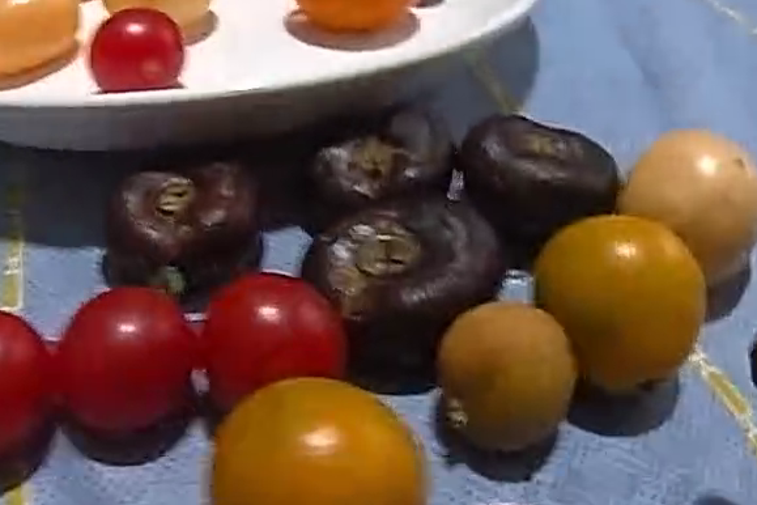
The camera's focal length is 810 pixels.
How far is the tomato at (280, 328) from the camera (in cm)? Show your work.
Actual span: about 2.8 cm
Opposite edges: (201, 351), (337, 313)
Span in the image = sqrt((337 - 201)^2 + (351 - 313)^2) = 141 px
Depth = focal length * actual span / span in the image = 810 * 2.8 / 141 = 16.1 cm
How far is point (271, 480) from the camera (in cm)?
12.3
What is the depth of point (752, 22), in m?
0.31
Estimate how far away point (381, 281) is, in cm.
17.1
